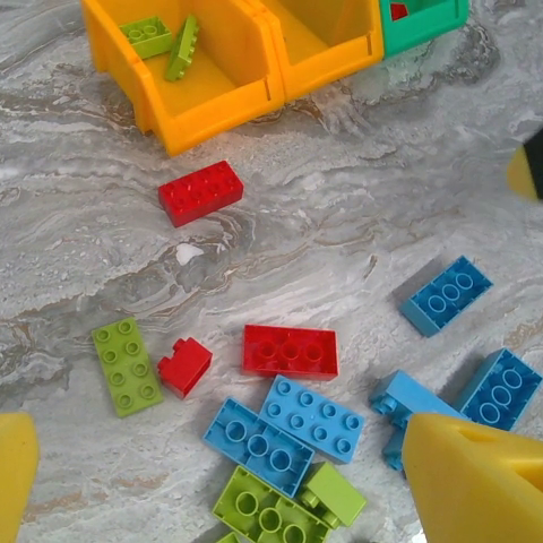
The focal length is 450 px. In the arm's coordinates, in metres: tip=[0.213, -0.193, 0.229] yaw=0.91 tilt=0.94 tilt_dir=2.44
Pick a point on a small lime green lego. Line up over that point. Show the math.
Small lime green lego: at (183, 45)
Where the gripper would land: (201, 486)
Offset right in the picture ≈ -0.024 m
Offset up in the picture ≈ 0.373 m
Picture right, in the arm's axes = (cos(yaw), sin(yaw)) = (cos(0.91), sin(0.91)) = (0.614, 0.790)
Picture up, in the arm's axes = (-sin(yaw), cos(yaw)) = (-0.790, 0.614)
Move = offset right × picture right + offset up × picture up = -0.024 × (0.614, 0.790) + 0.373 × (-0.790, 0.614) = (-0.309, 0.210) m
New position = tip + move = (0.213, -0.193) + (-0.309, 0.210) = (-0.096, 0.017) m
Length of the move = √((-0.309)² + 0.210²) = 0.374 m
Lined up to begin with (within 0.02 m)? 0.374 ≥ 0.02, so no
